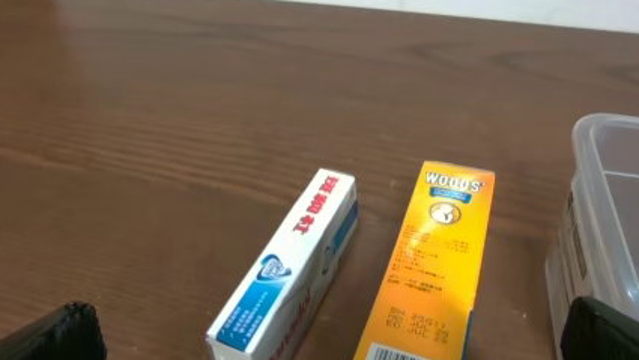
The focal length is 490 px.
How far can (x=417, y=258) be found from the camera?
23.2cm

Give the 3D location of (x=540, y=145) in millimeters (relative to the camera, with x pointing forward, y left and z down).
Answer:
(390, -178, -28)

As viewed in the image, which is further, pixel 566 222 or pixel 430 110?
pixel 430 110

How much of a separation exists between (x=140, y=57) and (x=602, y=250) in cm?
45.9

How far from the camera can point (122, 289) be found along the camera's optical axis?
29.0 cm

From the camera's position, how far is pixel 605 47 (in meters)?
0.512

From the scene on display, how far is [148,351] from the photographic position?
26.1cm

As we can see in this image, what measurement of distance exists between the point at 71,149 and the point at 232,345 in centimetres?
26.0

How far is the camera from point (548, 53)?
0.504 meters

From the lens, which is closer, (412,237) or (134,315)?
(412,237)

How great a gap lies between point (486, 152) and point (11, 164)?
0.370 m

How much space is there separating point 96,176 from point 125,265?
0.095 metres

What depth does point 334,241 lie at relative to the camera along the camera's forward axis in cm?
27.6

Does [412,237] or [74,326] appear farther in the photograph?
[412,237]

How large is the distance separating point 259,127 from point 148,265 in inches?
6.05

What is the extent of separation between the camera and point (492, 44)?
0.519 metres

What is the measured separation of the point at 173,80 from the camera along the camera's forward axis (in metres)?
0.467

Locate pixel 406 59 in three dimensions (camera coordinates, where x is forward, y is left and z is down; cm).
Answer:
(49.4, -9.0, -12.4)

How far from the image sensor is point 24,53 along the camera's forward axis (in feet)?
1.681

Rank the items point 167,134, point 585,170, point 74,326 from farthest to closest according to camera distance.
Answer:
1. point 167,134
2. point 585,170
3. point 74,326

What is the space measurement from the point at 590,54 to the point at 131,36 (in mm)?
496

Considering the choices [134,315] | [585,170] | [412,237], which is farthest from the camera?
[134,315]

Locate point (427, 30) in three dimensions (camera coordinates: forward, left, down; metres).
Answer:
(0.541, -0.122, -0.168)
